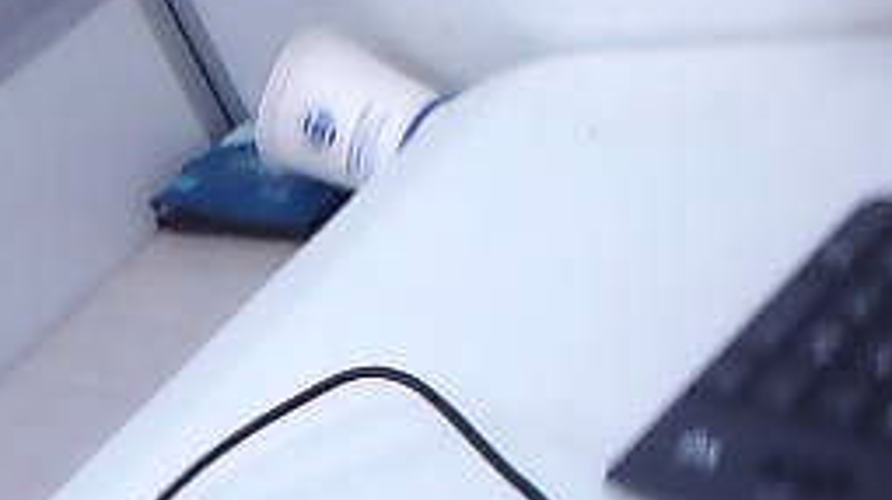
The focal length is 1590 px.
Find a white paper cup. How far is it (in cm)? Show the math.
Position in the image: (337, 117)
Opposite edges: (304, 173), (373, 56)
Size in the image = √((373 − 304)² + (173 − 56)²) = 136 px
Actual size ≈ 6.6 cm
Distance = focal length × actual size / size in the image = 1590 × 6.6 / 136 = 77.2 cm
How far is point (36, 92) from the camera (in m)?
0.852
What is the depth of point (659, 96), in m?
0.656
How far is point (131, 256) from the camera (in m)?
0.900
